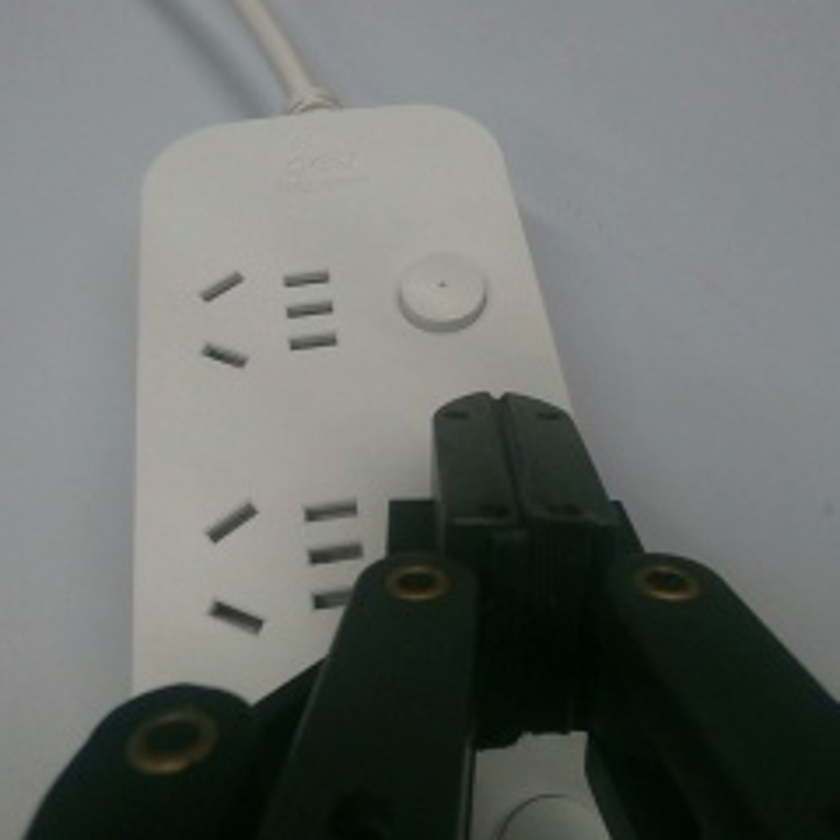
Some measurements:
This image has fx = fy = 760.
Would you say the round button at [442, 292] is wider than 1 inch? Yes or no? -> no
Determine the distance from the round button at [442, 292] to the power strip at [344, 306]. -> about 0.6 inches
